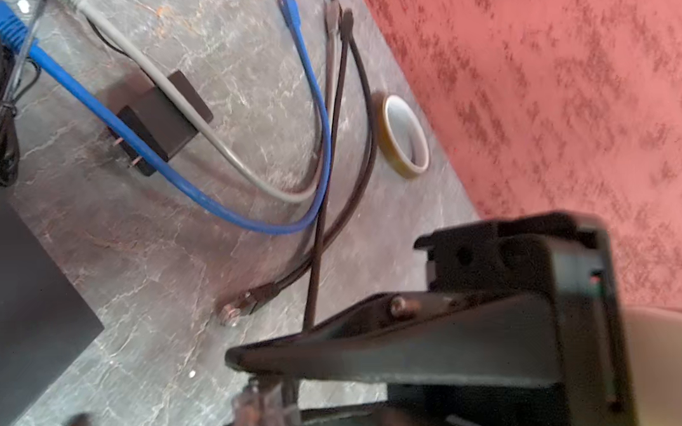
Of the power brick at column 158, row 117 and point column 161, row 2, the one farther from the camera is point column 161, row 2.
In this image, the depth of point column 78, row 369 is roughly 16.8 cm.
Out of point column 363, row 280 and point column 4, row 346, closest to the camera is point column 4, row 346.
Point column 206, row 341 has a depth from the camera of 22.8 cm.
